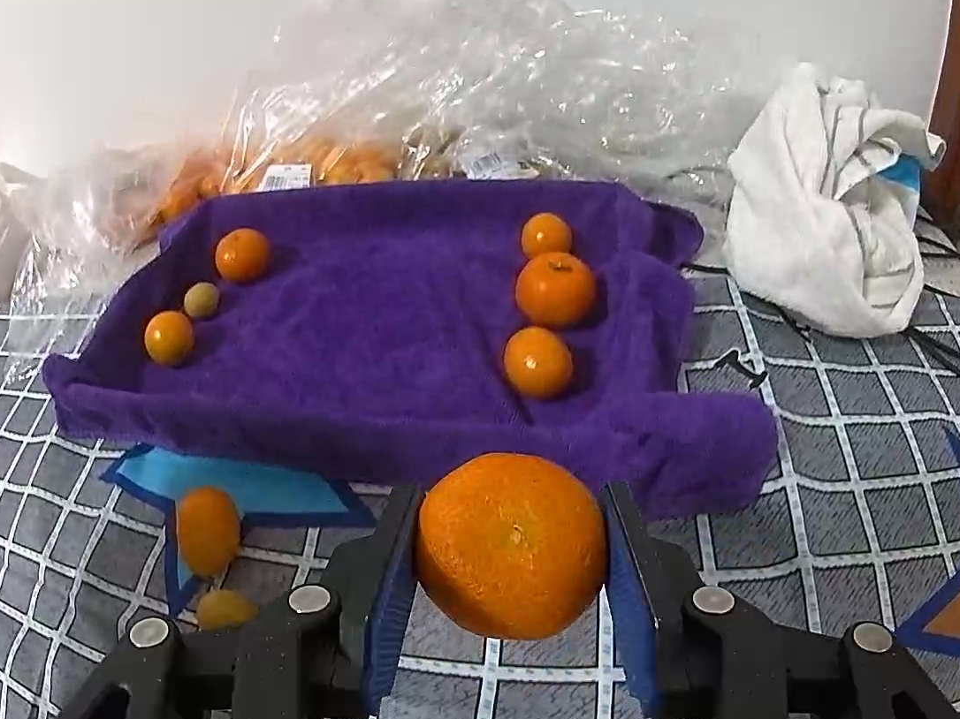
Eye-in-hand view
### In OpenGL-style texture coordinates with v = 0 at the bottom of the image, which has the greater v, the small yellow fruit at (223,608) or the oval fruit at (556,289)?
the oval fruit

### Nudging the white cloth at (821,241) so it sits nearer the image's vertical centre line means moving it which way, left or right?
left

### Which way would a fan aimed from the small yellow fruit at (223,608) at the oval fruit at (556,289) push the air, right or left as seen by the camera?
right

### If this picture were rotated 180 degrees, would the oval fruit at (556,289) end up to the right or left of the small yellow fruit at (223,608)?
left

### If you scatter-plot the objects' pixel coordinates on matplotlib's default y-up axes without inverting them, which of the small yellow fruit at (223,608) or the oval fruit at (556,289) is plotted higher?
the small yellow fruit

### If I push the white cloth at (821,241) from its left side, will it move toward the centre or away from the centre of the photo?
away from the centre

